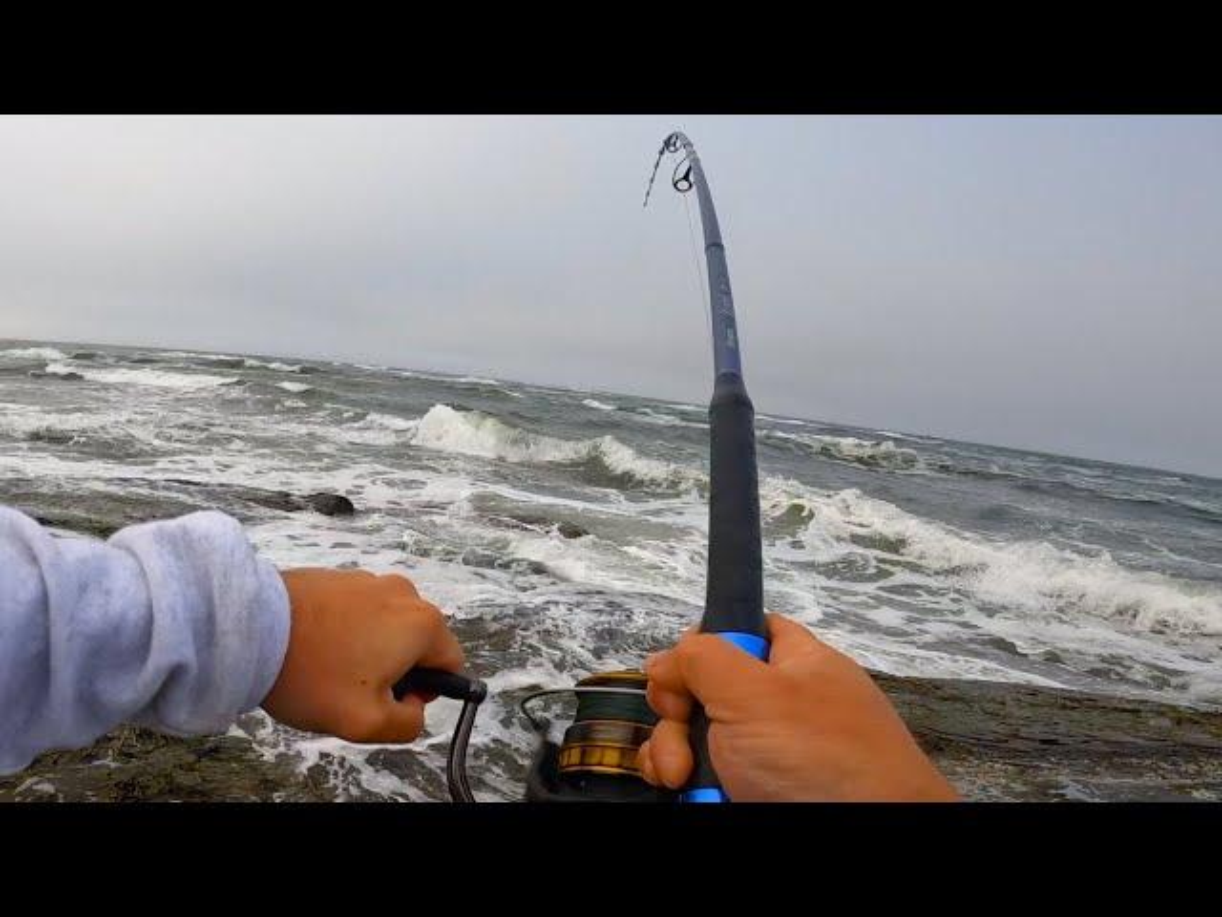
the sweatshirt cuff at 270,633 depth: 47 cm
